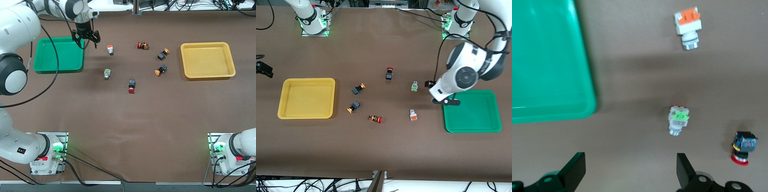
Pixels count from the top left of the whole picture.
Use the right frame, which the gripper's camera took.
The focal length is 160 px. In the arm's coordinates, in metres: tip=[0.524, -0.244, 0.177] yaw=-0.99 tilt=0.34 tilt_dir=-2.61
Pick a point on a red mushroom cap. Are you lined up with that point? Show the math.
Red mushroom cap: at (740, 162)
Spot straight below the gripper: (637, 91)
Error right in the picture ≈ 0.243 m
Error up in the picture ≈ -0.174 m
Picture right, in the arm's axes = (cos(yaw), sin(yaw)) = (cos(-0.99), sin(-0.99)) = (0.549, -0.836)
Picture up, in the arm's axes = (-sin(yaw), cos(yaw)) = (0.836, 0.549)
Move = error right × picture right + error up × picture up = 0.243 × (0.549, -0.836) + (-0.174) × (0.836, 0.549) = (-0.012, -0.299) m
New position = tip + move = (0.524, -0.244) + (-0.012, -0.299) = (0.512, -0.543) m
Distance to move = √((-0.012)² + (-0.299)²) = 0.299 m
Lined up (within 0.02 m)? 0.299 ≥ 0.02, so no
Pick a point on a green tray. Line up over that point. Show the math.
Green tray: at (552, 116)
Spot straight below the gripper: (637, 91)
Error right in the picture ≈ -0.180 m
Error up in the picture ≈ -0.041 m
Picture right, in the arm's axes = (cos(yaw), sin(yaw)) = (cos(-0.99), sin(-0.99)) = (0.549, -0.836)
Picture up, in the arm's axes = (-sin(yaw), cos(yaw)) = (0.836, 0.549)
Move = error right × picture right + error up × picture up = -0.180 × (0.549, -0.836) + (-0.041) × (0.836, 0.549) = (-0.133, 0.128) m
New position = tip + move = (0.524, -0.244) + (-0.133, 0.128) = (0.391, -0.116) m
Distance to move = √((-0.133)² + 0.128²) = 0.185 m
Lined up to begin with (within 0.02 m)? 0.185 ≥ 0.02, so no
